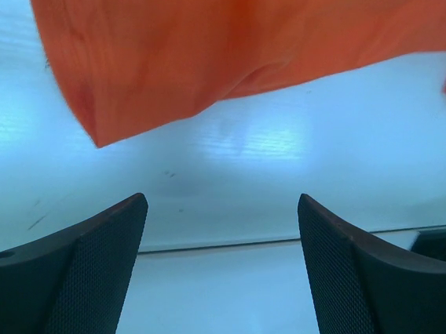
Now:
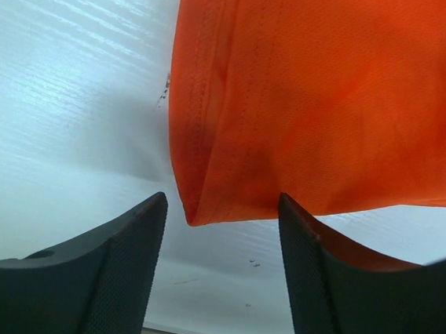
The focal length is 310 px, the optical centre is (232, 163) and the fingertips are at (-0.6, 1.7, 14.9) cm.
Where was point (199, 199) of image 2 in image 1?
[96, 130]
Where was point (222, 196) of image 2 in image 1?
[111, 124]
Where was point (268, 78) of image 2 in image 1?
[112, 30]
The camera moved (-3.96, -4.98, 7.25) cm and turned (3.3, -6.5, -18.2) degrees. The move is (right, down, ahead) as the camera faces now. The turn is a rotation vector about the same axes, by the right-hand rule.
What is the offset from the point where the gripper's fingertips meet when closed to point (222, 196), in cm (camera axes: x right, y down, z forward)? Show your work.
In image 1: (111, 124)
Lens distortion: small
With the camera's turn undone = (111, 124) rotated by (-3.3, 6.5, 18.2) degrees = (165, 114)
Disparity in y = 114 − 196 = -82 px
Pixels from centre = 114 − 163 = -49 px
Depth = (focal length × move down − pixels from centre × move ahead) ÷ disparity = (310 × (-4.98) − (-49) × 7.25) ÷ (-82) = (-1543.8 − (-355.25)) ÷ (-82) = -1188.55 ÷ (-82) = 14.5 cm
Right of the camera = (x − centre x) × depth ÷ focal length = (222 − 232) × 14.5 ÷ 310 = -0.5 cm
Down from the camera = (y − centre y) × depth ÷ focal length = (196 − 163) × 14.5 ÷ 310 = 1.5 cm
Offset = (right, down, depth) − fingertips = (-0.5, 1.5, 14.5) − (-0.6, 1.7, 14.9) = (0.1, -0.2, -0.4) cm
Would the fingertips close on that exact spot? yes
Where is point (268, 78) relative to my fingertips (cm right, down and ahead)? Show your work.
In image 1: (112, 30)
Lens distortion: small
With the camera's turn undone = (112, 30) rotated by (-3.3, 6.5, 18.2) degrees = (194, 30)
Disparity in x = 194 − 268 = -74 px
Pixels from centre = 194 − 232 = -38 px
Depth = (focal length × move right − pixels from centre × move ahead) ÷ disparity = (310 × (-3.96) − (-38) × 7.25) ÷ (-74) = (-1227.6 − (-275.5)) ÷ (-74) = -952.1 ÷ (-74) = 12.9 cm
Right of the camera = (x − centre x) × depth ÷ focal length = (268 − 232) × 12.9 ÷ 310 = 1.5 cm
Down from the camera = (y − centre y) × depth ÷ focal length = (78 − 163) × 12.9 ÷ 310 = -3.5 cm
Offset = (right, down, depth) − fingertips = (1.5, -3.5, 12.9) − (-0.6, 1.7, 14.9) = (2.1, -5.2, -2.0) cm
Would the fingertips close on that exact spot? no
